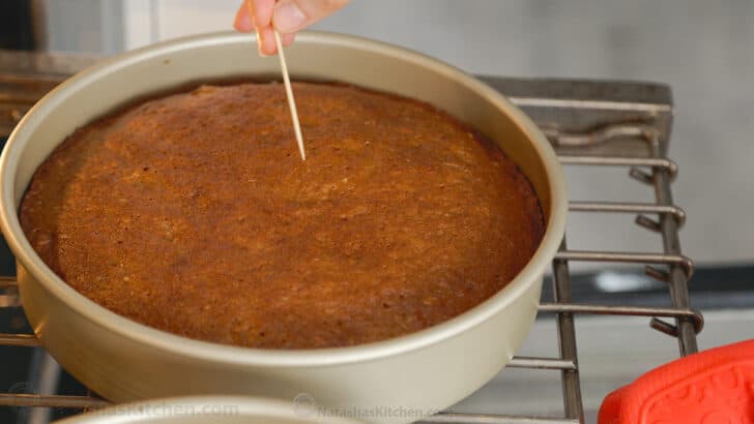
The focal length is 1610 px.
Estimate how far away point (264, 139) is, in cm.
71.2
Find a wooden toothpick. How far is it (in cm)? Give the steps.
Pixel: (290, 96)
Endpoints: (276, 30), (303, 159)
Apparent size = √((303 − 276)² + (159 − 30)²) = 132 px
Actual size ≈ 5.6 cm
Distance = focal length × actual size ÷ apparent size = 1610 × 5.6 ÷ 132 = 68.3 cm
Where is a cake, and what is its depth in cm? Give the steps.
Pixel: (281, 214)
Endpoints: (20, 210), (542, 222)
Apparent size = √((542 − 20)² + (222 − 210)²) = 522 px
Actual size ≈ 21.8 cm
Distance = focal length × actual size ÷ apparent size = 1610 × 21.8 ÷ 522 = 67.2 cm
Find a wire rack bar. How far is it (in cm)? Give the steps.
Pixel: (672, 248)
Endpoints: (656, 132), (689, 354)
Apparent size = √((689 − 656)² + (354 − 132)²) = 224 px
Actual size ≈ 9.9 cm
Distance = focal length × actual size ÷ apparent size = 1610 × 9.9 ÷ 224 = 71.2 cm
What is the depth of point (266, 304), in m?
0.632
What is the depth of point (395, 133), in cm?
72.2
